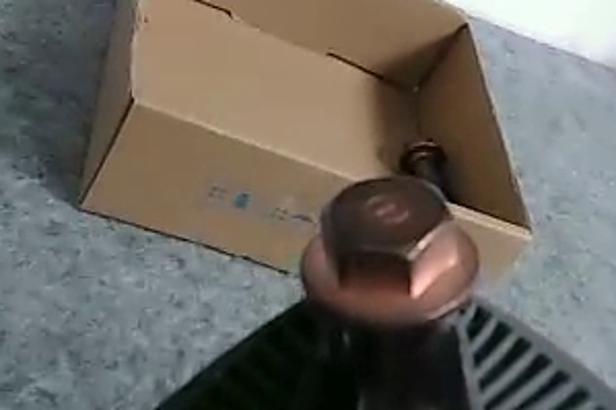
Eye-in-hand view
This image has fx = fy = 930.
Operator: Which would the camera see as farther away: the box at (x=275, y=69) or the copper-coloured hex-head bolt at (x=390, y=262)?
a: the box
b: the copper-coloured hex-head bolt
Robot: a
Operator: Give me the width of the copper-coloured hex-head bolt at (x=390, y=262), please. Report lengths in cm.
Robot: 2.2 cm
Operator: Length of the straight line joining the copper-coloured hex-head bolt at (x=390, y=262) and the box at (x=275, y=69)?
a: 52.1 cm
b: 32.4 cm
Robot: b
